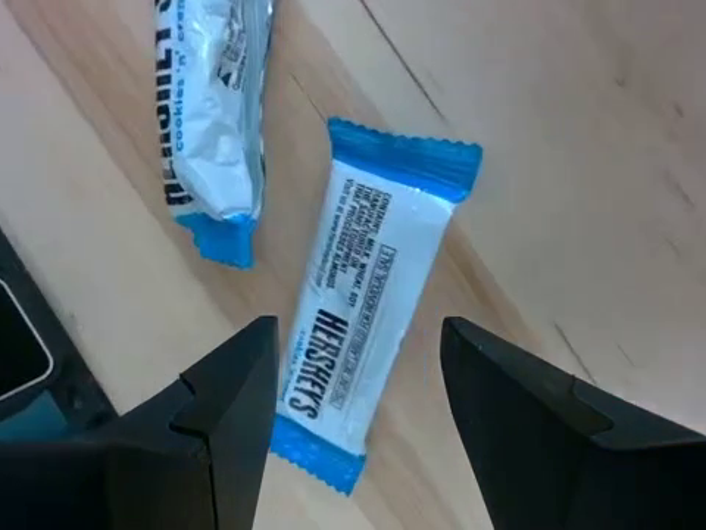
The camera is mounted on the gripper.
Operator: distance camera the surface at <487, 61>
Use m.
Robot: 0.101m.
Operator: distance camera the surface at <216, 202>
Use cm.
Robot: 11.2cm.
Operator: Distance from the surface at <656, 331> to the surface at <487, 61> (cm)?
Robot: 6.6cm.
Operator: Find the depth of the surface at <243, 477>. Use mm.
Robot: 76mm.
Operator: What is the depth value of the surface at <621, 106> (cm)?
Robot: 9.4cm.
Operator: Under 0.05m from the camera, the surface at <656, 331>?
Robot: No.
